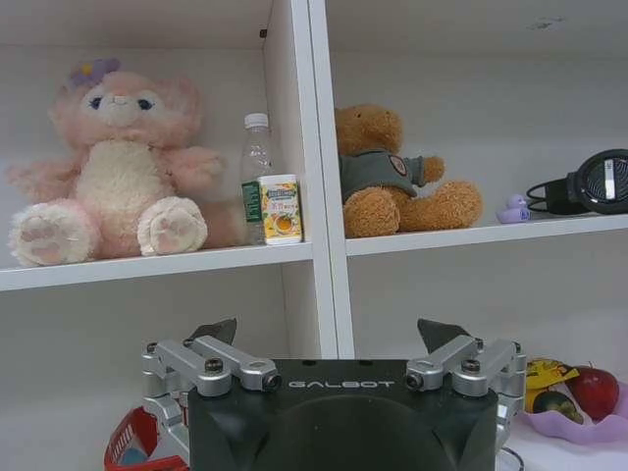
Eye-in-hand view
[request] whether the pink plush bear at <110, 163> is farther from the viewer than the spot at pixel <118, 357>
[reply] no
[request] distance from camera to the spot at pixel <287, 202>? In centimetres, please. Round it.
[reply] The spot at pixel <287, 202> appears at a camera distance of 44cm.
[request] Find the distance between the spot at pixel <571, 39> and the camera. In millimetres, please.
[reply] Looking through the camera, the spot at pixel <571, 39> is about 687mm away.
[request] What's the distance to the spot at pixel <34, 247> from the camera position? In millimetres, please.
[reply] From where the picture was taken, the spot at pixel <34, 247> is about 368mm away.
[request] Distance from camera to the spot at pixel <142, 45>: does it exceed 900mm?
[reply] no
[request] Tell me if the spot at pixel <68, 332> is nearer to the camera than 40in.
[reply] yes
